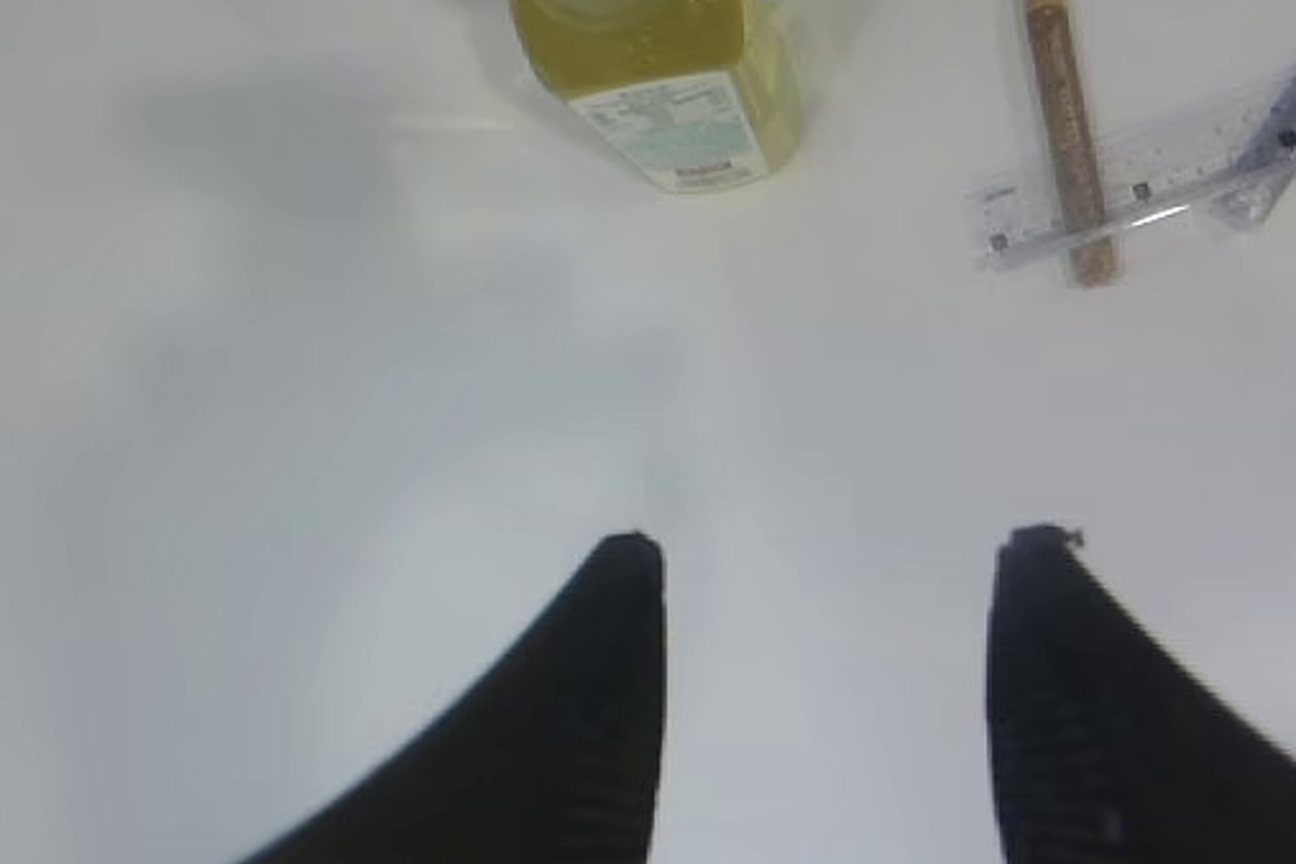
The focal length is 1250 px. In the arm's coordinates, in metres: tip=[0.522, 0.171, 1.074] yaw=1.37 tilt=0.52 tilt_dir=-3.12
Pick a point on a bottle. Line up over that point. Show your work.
Bottle: at (637, 11)
Going straight down, the gripper lands at: (924, 514)
Gap right in the image ≈ -0.064 m
Gap up in the image ≈ 0.122 m
Image right, in the arm's axes = (cos(yaw), sin(yaw)) = (cos(1.37), sin(1.37)) = (0.199, 0.980)
Image up, in the arm's axes = (-sin(yaw), cos(yaw)) = (-0.980, 0.199)
Move = gap right · image right + gap up · image up = -0.064 · (0.199, 0.980) + 0.122 · (-0.980, 0.199) = (-0.132, -0.038) m
Target = tip + move = (0.522, 0.171) + (-0.132, -0.038) = (0.390, 0.133) m
Distance to move = √((-0.132)² + (-0.038)²) = 0.137 m
Already lined up (within 0.02 m)? 0.137 ≥ 0.02, so no
